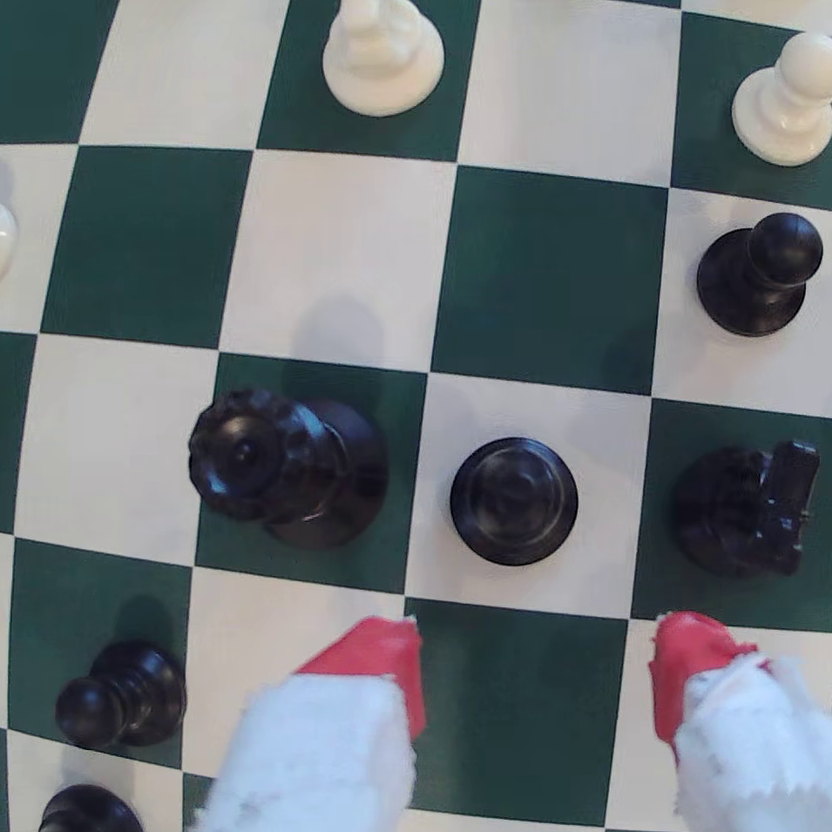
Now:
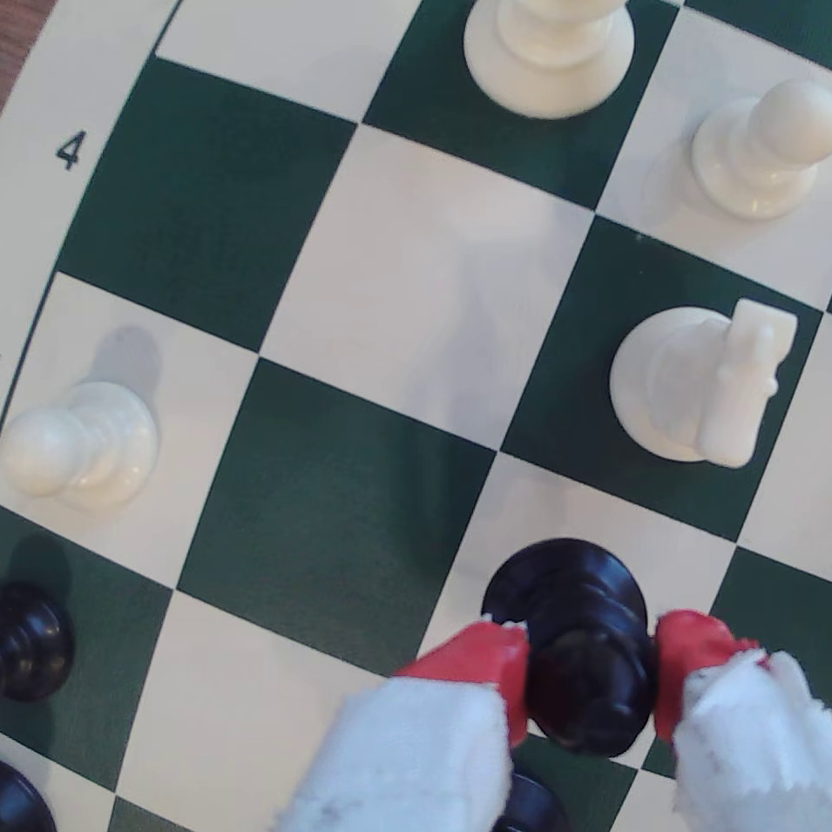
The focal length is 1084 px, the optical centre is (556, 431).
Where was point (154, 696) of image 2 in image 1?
[33, 429]
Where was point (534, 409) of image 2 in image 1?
[275, 111]
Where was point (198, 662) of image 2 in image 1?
[62, 386]
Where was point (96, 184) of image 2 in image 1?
out of view
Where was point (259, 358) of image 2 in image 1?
[78, 146]
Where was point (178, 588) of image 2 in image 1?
[41, 331]
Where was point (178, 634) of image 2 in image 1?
[45, 369]
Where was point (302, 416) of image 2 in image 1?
[113, 173]
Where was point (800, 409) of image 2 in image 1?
[484, 52]
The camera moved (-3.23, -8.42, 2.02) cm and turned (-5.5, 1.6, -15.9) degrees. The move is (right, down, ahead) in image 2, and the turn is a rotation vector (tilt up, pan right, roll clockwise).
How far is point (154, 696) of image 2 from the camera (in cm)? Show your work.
Same point in image 1: (33, 429)
Lens distortion: too large to triangulate
Depth ≈ 15.0 cm
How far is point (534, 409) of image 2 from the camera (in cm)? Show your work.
Same point in image 1: (275, 111)
Lens distortion: too large to triangulate
Depth ≈ 15.4 cm
